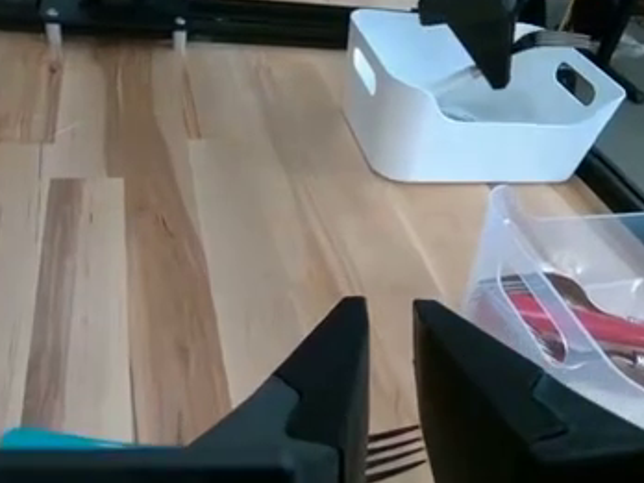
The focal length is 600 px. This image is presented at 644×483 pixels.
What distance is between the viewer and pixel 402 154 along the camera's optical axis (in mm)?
428

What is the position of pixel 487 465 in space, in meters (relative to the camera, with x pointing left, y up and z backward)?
(-0.019, -0.025, -0.068)

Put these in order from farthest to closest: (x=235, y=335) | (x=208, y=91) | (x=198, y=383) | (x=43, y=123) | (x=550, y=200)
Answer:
(x=208, y=91) → (x=550, y=200) → (x=43, y=123) → (x=235, y=335) → (x=198, y=383)

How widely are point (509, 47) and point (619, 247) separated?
0.161 metres

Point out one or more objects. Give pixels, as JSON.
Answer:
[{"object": "teal handle", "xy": [67, 441]}]

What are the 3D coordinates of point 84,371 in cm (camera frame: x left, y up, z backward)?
(11.0, -6.0, -28.4)

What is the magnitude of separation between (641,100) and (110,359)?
3197 millimetres

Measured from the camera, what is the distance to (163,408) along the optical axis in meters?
0.276

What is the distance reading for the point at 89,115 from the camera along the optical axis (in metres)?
0.446

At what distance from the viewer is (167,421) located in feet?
0.892

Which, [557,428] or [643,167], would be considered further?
[643,167]

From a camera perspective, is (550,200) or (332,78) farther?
(332,78)

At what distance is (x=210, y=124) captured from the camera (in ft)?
1.522

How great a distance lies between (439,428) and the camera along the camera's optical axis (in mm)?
87

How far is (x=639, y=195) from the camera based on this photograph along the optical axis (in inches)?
18.00

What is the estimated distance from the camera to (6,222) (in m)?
0.346

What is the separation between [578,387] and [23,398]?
0.786ft

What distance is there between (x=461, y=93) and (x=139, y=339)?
0.374 m
